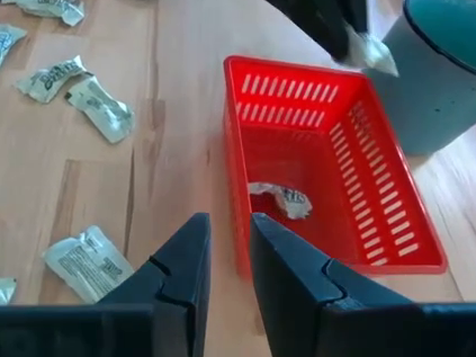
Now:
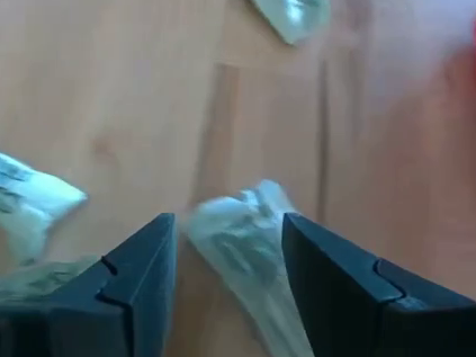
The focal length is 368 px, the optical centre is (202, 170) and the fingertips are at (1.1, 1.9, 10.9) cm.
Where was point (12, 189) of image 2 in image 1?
out of view
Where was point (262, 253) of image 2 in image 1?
[87, 265]
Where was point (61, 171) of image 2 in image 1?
out of view
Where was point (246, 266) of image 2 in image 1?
[78, 273]
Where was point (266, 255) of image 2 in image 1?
[89, 265]
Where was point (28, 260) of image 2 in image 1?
out of view
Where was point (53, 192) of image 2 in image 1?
out of view
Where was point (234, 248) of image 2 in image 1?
[71, 264]
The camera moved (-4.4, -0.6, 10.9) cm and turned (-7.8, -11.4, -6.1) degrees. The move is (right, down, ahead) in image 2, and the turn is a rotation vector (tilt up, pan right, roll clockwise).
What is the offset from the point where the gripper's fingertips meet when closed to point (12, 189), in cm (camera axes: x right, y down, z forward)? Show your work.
Match in image 1: out of view, so can't triangulate
Estimated depth ≈ 10.9 cm
Right of the camera = (x − centre x) × depth ÷ focal length = (12 − 202) × 10.9 ÷ 368 = -5.6 cm
Down from the camera = (y − centre y) × depth ÷ focal length = (189 − 170) × 10.9 ÷ 368 = 0.6 cm
From the fingertips = (right, down, depth) − fingertips = (-5.6, 0.6, 10.9) − (1.1, 1.9, 10.9) = (-6.7, -1.3, 0.0) cm
Is that point where the fingertips would close? no
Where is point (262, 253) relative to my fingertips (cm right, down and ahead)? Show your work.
Match in image 1: (87, 265)
Lens distortion: small
Without the rotation = (87, 265) rotated by (7.8, 11.4, 6.1) degrees = (159, 202)
Parallax in x = 159 − 262 = -103 px
Pixels from centre = 159 − 202 = -43 px
Depth = (focal length × move right − pixels from centre × move ahead) ÷ parallax = (368 × (-4.4) − (-43) × 10.9) ÷ (-103) = (-1619.2 − (-468.7)) ÷ (-103) = -1150.5 ÷ (-103) = 11.2 cm
Right of the camera = (x − centre x) × depth ÷ focal length = (262 − 202) × 11.2 ÷ 368 = 1.8 cm
Down from the camera = (y − centre y) × depth ÷ focal length = (253 − 170) × 11.2 ÷ 368 = 2.5 cm
From the fingertips = (right, down, depth) − fingertips = (1.8, 2.5, 11.2) − (1.1, 1.9, 10.9) = (0.7, 0.6, 0.3) cm
Is that point where the fingertips would close? yes
